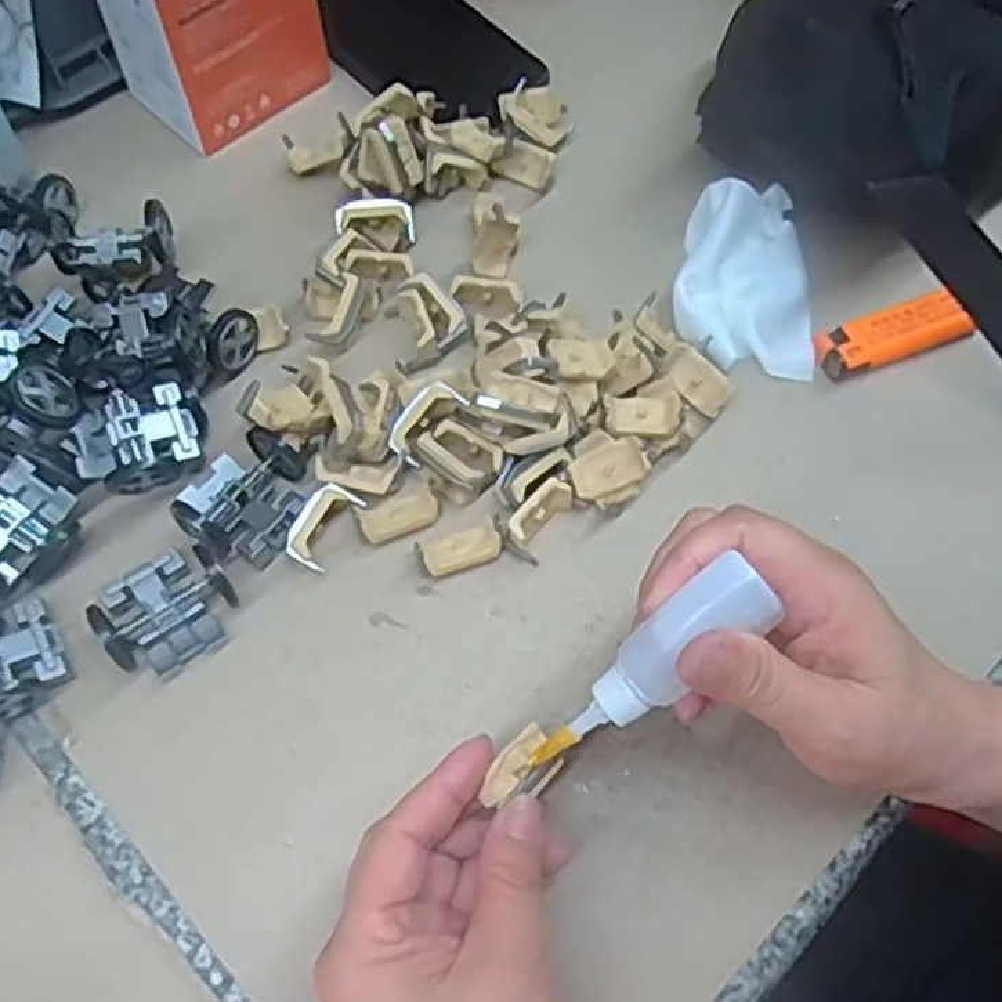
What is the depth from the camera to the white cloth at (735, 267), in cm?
41.9
